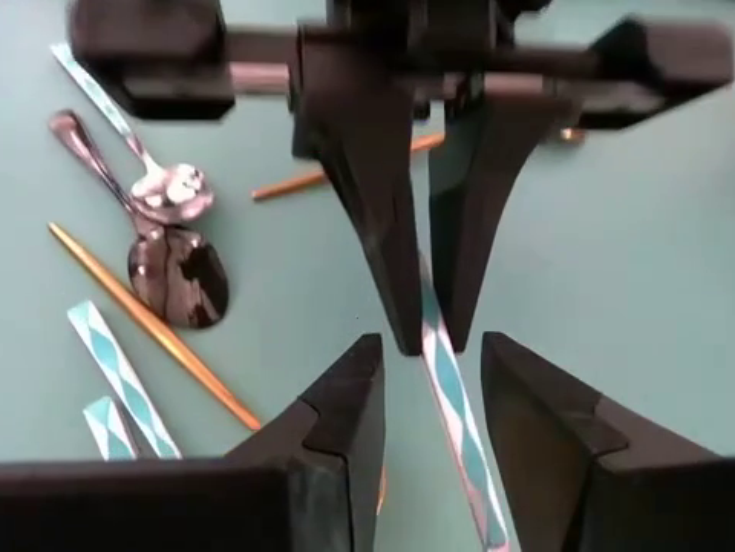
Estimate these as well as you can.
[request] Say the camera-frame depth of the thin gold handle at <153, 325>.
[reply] Somewhere near 21.8 cm.
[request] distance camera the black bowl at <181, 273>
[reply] It's roughly 22.8 cm from the lens.
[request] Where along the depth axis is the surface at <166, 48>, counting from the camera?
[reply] The depth is 11.5 cm.
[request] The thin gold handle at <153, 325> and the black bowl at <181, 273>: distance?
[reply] Somewhere around 2.6 cm.
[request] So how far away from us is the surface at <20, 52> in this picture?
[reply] Approximately 31.5 cm.
